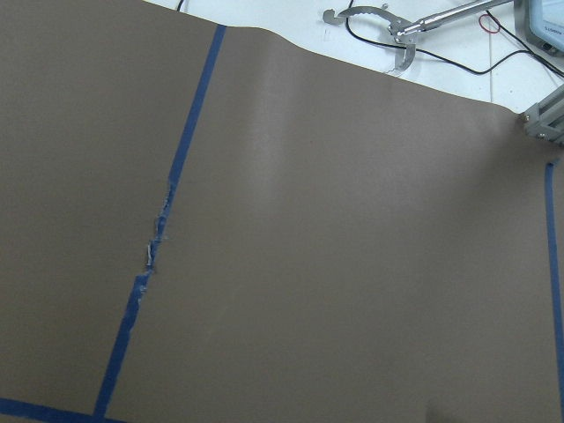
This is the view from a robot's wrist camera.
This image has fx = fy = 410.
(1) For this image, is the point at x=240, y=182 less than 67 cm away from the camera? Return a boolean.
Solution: True
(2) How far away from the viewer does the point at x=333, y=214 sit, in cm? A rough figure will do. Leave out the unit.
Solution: 40
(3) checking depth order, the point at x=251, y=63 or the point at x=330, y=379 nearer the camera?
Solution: point at x=330, y=379
